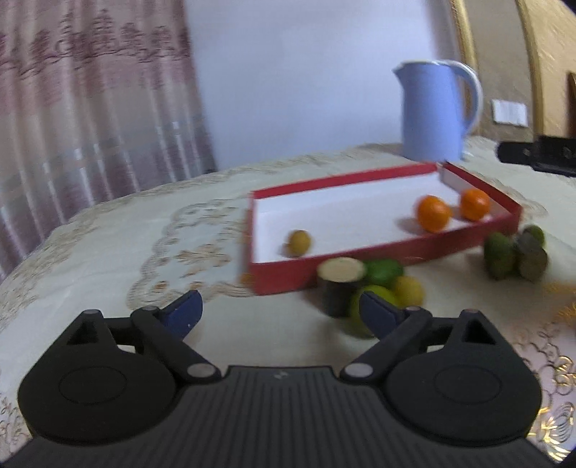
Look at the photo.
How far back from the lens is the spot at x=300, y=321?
Roughly 7.6 inches
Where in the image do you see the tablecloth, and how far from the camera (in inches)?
x=108, y=258, 13.1 inches
